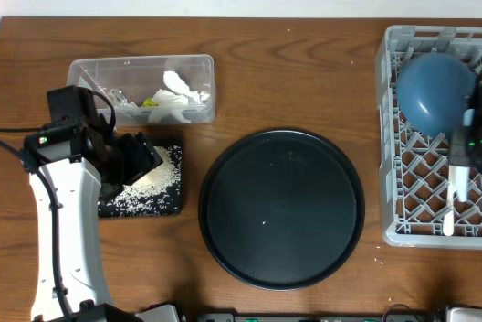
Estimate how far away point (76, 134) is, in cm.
49.4
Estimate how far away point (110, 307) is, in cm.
39.8
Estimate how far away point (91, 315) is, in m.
0.386
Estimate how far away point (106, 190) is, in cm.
66.8
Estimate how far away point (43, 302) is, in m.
0.397
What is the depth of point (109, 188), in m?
0.668
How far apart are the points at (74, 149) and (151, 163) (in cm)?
19.4
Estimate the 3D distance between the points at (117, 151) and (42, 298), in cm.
27.7
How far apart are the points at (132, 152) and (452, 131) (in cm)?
52.4
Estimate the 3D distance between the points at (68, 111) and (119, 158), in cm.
10.1
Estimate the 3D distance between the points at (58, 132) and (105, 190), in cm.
18.9
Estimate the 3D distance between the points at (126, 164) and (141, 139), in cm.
6.7
